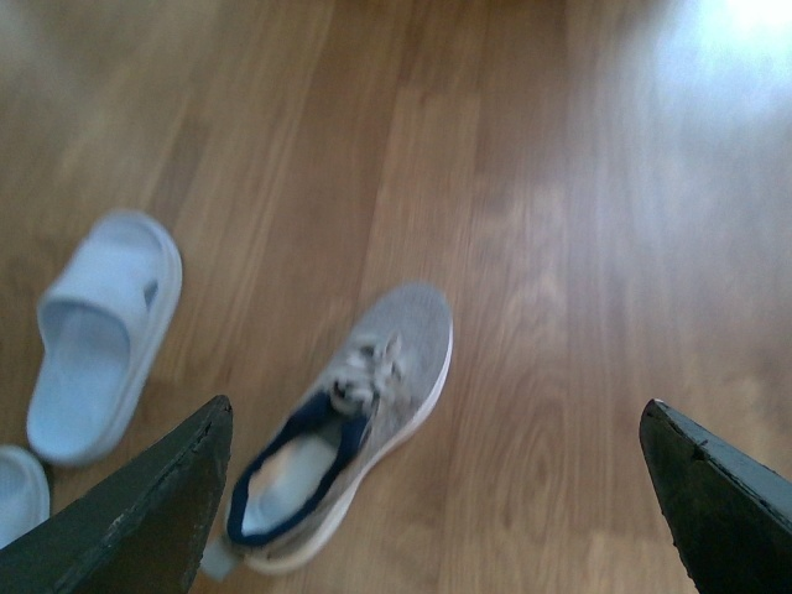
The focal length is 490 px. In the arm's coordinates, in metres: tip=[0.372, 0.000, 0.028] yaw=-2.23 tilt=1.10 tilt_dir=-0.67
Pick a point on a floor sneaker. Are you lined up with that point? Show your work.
Floor sneaker: at (354, 421)
Where the gripper would land, going straight down: (393, 566)
Offset right in the image ≈ -0.031 m
Offset up in the image ≈ 0.082 m
Image right, in the arm's axes = (cos(yaw), sin(yaw)) = (cos(-2.23), sin(-2.23)) = (-0.612, -0.790)
Image up, in the arm's axes = (-sin(yaw), cos(yaw)) = (0.790, -0.612)
Move = offset right · image right + offset up · image up = -0.031 · (-0.612, -0.790) + 0.082 · (0.790, -0.612) = (0.084, -0.026) m
New position = tip + move = (0.372, 0.000) + (0.084, -0.026) = (0.456, -0.026) m
Distance to move = √(0.084² + (-0.026)²) = 0.088 m
Lined up (within 0.02 m)? 0.088 ≥ 0.02, so no
